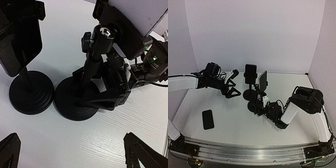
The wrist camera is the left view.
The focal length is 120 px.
Q1. How much farther forward along the tool axis is the dark phone located at (x=9, y=26) than the fingertips?
a. 3.2 cm
b. 6.5 cm
A1. b

Q2. lateral/vertical alignment correction for the dark phone located at (x=9, y=26)
a. right by 6.6 cm and up by 9.0 cm
b. left by 6.6 cm and up by 9.0 cm
c. right by 6.6 cm and down by 9.0 cm
d. left by 6.6 cm and down by 9.0 cm
A2. b

